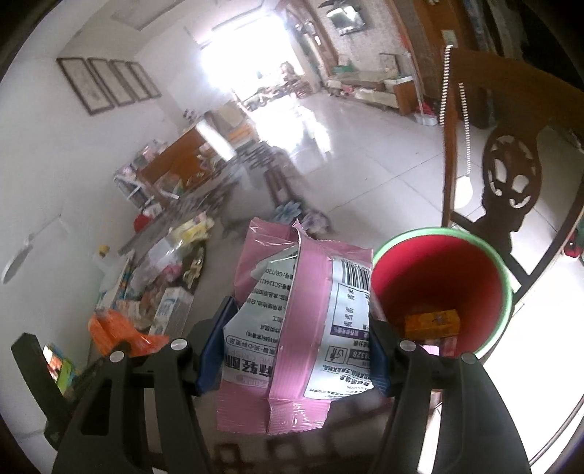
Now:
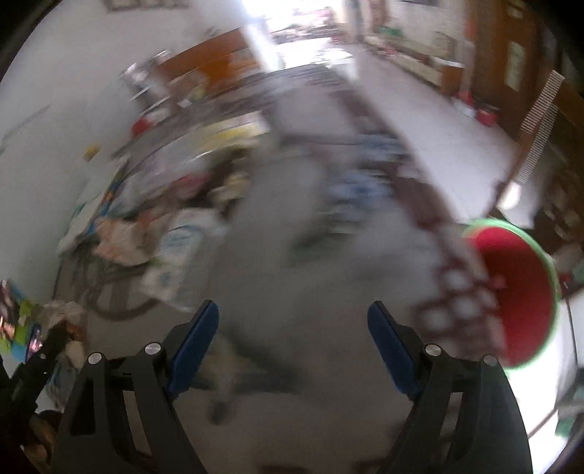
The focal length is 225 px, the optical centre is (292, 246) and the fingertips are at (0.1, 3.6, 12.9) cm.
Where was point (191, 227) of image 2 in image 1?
[172, 299]
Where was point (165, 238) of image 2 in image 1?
[159, 308]
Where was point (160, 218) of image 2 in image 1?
[156, 296]
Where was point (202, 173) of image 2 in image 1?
[177, 263]
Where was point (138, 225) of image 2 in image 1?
[144, 301]
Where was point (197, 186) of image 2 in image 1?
[176, 272]
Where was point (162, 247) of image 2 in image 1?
[157, 313]
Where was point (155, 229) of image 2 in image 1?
[154, 303]
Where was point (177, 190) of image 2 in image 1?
[166, 275]
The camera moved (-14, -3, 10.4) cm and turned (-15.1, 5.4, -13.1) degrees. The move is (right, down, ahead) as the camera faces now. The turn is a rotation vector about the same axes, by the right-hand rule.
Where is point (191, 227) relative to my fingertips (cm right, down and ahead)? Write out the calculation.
Match in image 1: (172, 299)
Lens distortion: too large to triangulate
Estimated depth ≈ 22.4 cm
Right of the camera ≈ -10.9 cm
Down from the camera ≈ -2.0 cm
Offset = (right, down, depth) − fingertips = (-10.9, -2.0, 22.4) − (0.1, 3.6, 12.9) = (-11.0, -5.6, 9.5) cm
Between the fingers? no
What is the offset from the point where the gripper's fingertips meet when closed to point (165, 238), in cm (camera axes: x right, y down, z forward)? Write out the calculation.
Match in image 1: (159, 308)
Lens distortion: too large to triangulate
Estimated depth ≈ 22.7 cm
Right of the camera ≈ -14.5 cm
Down from the camera ≈ -0.8 cm
Offset = (right, down, depth) − fingertips = (-14.5, -0.8, 22.7) − (0.1, 3.6, 12.9) = (-14.6, -4.4, 9.8) cm
Between the fingers? no
